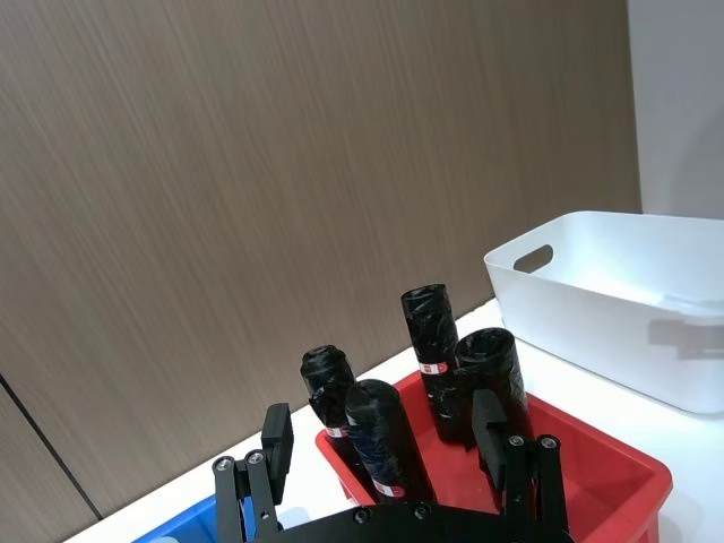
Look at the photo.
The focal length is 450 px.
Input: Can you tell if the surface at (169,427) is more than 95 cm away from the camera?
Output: Nope
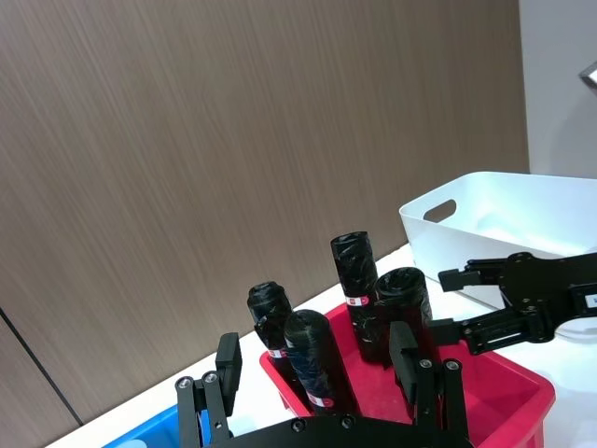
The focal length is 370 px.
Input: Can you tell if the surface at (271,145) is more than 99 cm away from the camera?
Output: Nope
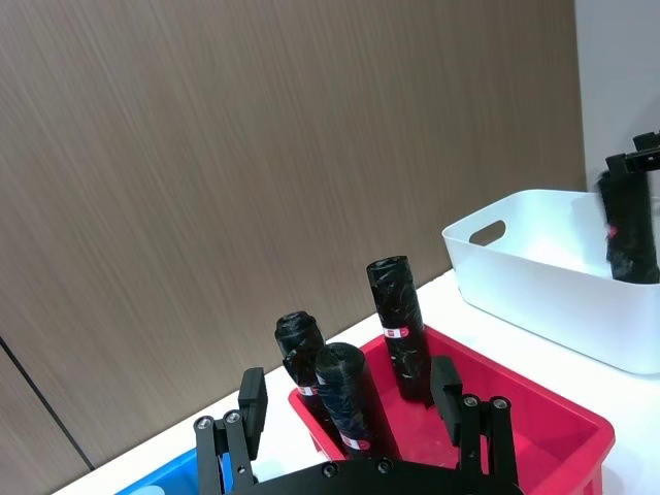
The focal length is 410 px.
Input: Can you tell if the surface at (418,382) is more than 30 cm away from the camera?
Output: Yep
